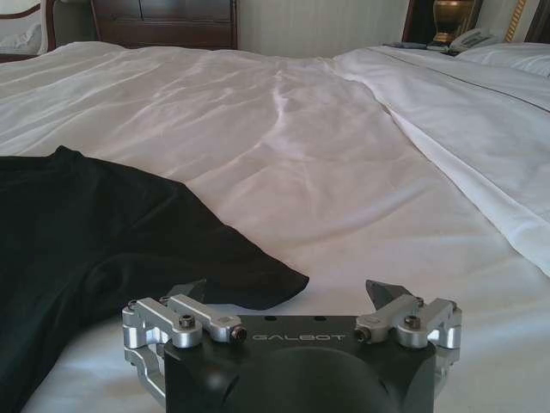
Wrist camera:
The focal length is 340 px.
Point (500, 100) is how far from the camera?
22.2 in.

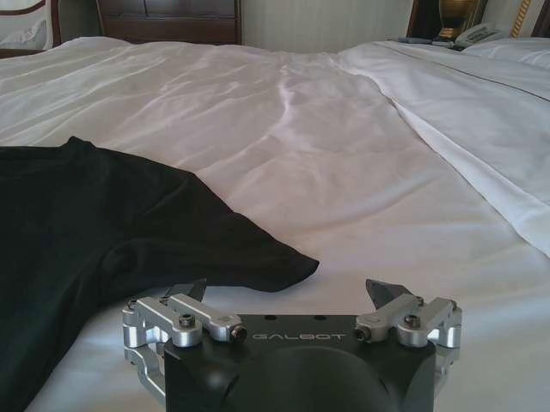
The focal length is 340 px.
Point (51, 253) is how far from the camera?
11.1 in.

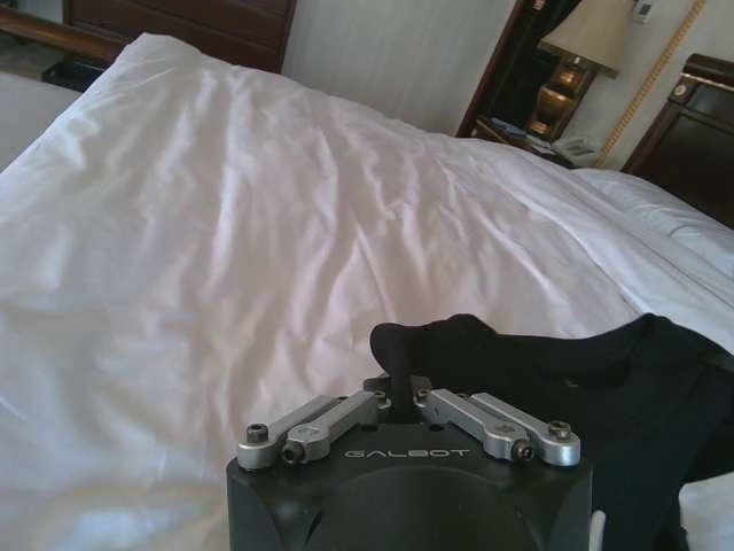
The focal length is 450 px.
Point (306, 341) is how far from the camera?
19.1 in.

